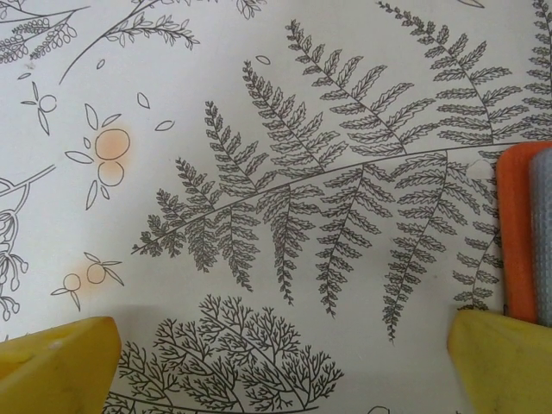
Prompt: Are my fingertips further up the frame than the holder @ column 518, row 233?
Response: No.

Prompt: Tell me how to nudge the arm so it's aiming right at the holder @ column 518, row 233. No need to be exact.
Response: Needs 63 mm to the right and 27 mm up to point at the holder @ column 518, row 233.

